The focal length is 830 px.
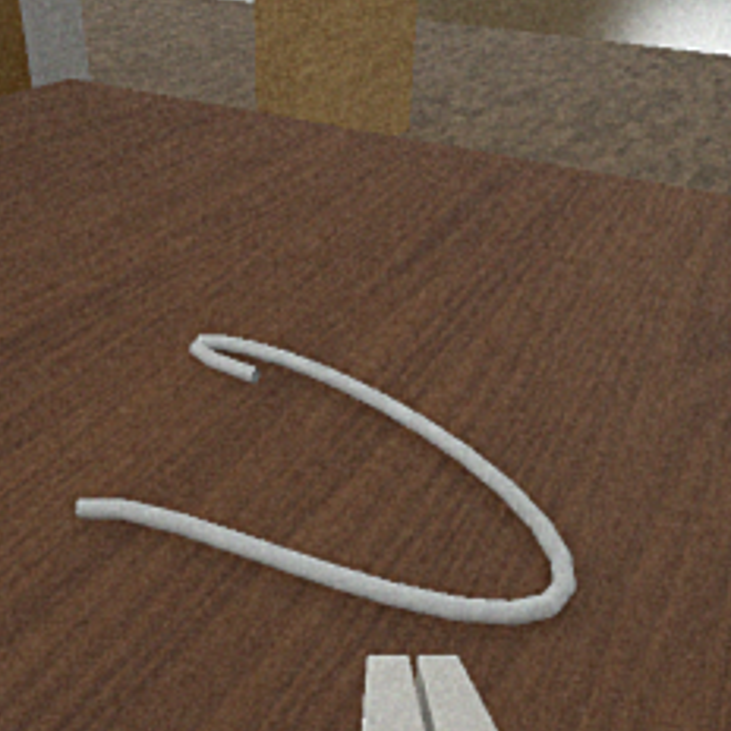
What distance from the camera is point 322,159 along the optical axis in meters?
0.536

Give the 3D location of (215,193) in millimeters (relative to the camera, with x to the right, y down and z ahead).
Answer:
(-89, -101, 477)

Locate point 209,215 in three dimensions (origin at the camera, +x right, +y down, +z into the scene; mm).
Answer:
(-87, -83, 449)

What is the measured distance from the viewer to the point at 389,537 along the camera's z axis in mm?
250

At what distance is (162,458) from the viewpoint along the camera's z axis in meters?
0.274

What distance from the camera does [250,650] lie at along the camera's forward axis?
21.4 centimetres

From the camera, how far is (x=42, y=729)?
0.631 ft

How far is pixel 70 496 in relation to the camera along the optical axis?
257mm

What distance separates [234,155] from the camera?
1.757 ft

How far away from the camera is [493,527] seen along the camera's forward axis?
255 millimetres

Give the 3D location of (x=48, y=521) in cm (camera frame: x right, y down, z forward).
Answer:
(-9.5, 4.6, 24.7)

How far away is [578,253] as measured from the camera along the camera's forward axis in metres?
0.425
